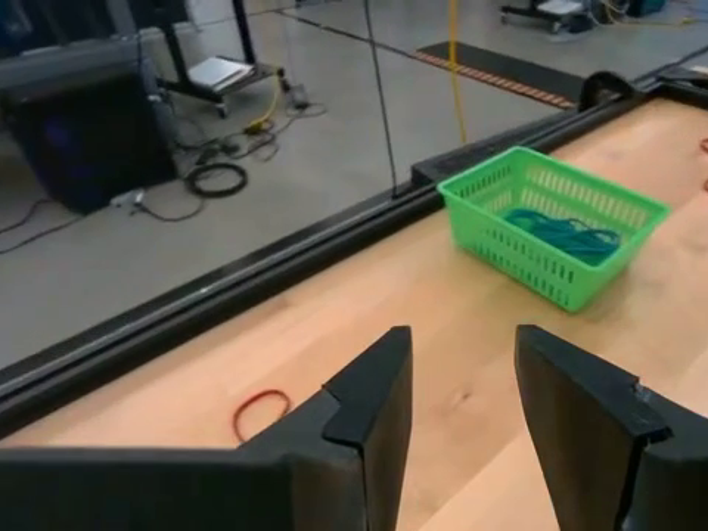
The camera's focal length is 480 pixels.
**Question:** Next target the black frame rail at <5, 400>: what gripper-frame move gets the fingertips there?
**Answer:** Left by 262 mm, then down by 118 mm, then forward by 147 mm.

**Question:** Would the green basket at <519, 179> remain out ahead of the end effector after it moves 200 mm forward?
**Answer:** Yes.

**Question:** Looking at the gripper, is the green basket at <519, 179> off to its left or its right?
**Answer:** Right.

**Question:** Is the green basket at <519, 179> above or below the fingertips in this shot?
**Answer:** Above.

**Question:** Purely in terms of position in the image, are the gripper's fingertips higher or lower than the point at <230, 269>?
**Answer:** Lower.

